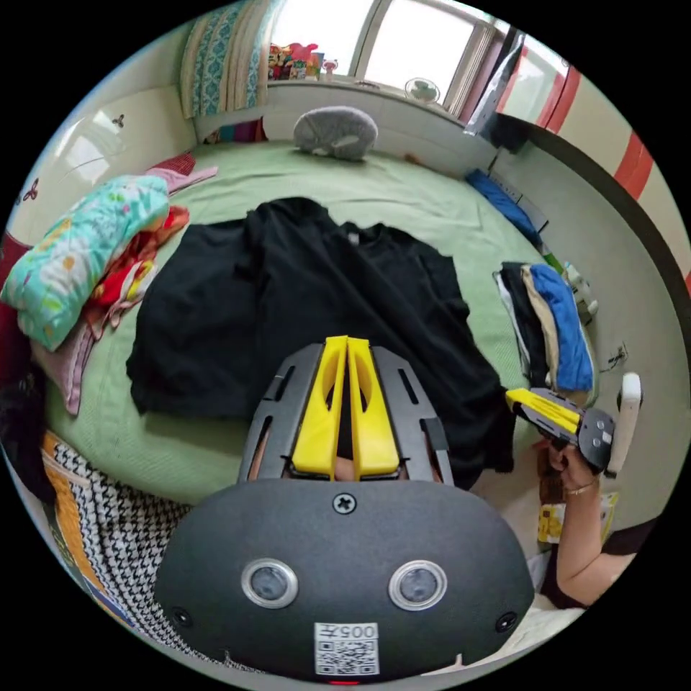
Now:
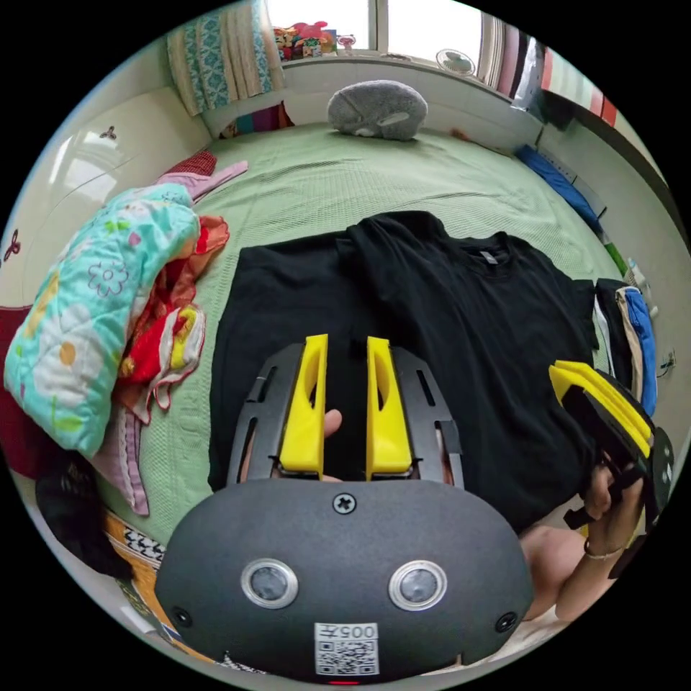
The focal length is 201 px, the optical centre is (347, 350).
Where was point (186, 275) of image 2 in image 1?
[152, 242]
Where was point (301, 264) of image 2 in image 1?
[222, 234]
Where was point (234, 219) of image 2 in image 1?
[194, 211]
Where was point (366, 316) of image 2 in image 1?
[246, 257]
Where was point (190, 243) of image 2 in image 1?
[160, 220]
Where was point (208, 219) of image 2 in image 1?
[176, 208]
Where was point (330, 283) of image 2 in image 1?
[234, 243]
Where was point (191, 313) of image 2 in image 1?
[149, 265]
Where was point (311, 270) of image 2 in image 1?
[226, 237]
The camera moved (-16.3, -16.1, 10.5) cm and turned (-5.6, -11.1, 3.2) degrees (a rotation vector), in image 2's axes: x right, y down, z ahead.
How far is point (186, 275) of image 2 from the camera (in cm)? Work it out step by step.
Match in image 1: (152, 242)
Lens distortion: too large to triangulate
Depth ≈ 33.0 cm
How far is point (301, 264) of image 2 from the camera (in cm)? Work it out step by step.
Match in image 1: (222, 234)
Lens distortion: too large to triangulate
Depth ≈ 29.5 cm
